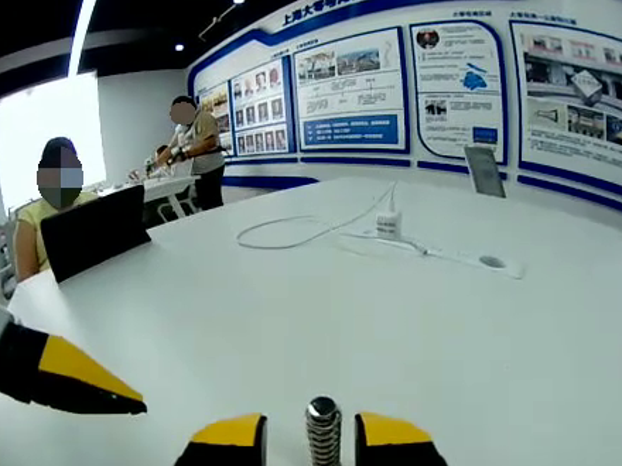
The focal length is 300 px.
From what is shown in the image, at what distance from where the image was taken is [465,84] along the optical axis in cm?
168.0

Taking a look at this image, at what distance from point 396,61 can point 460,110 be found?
2.071 feet

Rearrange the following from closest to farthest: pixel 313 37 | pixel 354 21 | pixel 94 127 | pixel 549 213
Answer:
pixel 549 213 → pixel 354 21 → pixel 313 37 → pixel 94 127

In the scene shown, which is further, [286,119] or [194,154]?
[286,119]

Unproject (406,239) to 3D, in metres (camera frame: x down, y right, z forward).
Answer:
(0.008, 0.153, 0.462)

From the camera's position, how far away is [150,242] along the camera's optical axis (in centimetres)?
55.3

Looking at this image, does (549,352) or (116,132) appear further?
(116,132)

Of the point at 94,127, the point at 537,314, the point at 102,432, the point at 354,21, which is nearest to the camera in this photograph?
the point at 102,432

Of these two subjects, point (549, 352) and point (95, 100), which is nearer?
point (549, 352)

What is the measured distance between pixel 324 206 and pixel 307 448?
60.0cm

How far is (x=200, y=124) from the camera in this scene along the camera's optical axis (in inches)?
88.11

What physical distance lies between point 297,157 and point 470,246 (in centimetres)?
274.1

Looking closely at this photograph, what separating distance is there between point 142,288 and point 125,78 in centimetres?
465.0

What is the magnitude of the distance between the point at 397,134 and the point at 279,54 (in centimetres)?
160.1

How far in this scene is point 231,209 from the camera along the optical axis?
76.2 centimetres

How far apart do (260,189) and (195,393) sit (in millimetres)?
3519

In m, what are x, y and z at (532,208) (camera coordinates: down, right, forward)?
(-0.098, 0.641, 0.693)

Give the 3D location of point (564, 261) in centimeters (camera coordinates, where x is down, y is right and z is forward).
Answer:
(2.8, 40.9, 34.9)

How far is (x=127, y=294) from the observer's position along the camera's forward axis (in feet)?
1.096

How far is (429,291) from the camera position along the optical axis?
0.979 feet

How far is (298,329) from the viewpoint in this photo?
0.250m

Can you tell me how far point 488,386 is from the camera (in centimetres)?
16.2

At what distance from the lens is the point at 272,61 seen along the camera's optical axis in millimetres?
2832
